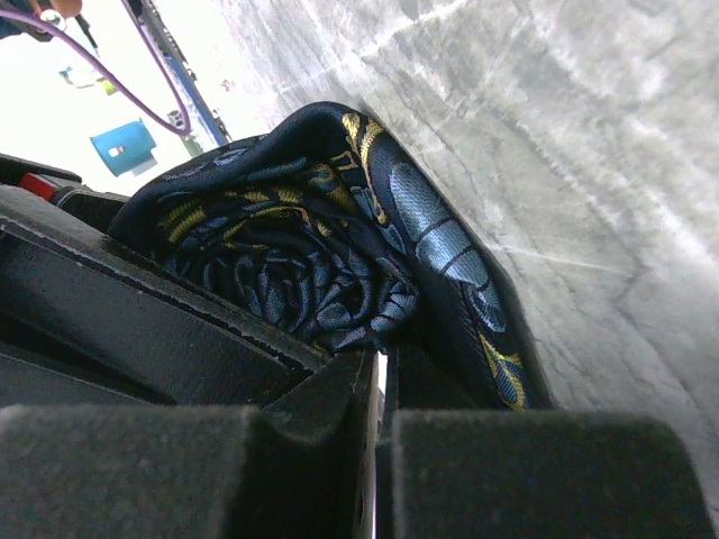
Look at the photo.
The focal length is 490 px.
Q: Depth of the spot at x=306, y=283 from the viewer? Answer in a sentence.
A: I'd say 126 mm.
Q: what depth is the spot at x=658, y=175 at
Answer in a sentence.
A: Its depth is about 40 mm.
Q: Compute the depth of the spot at x=408, y=144 in camera coordinates. Tell me briefly.
A: Close to 85 mm.
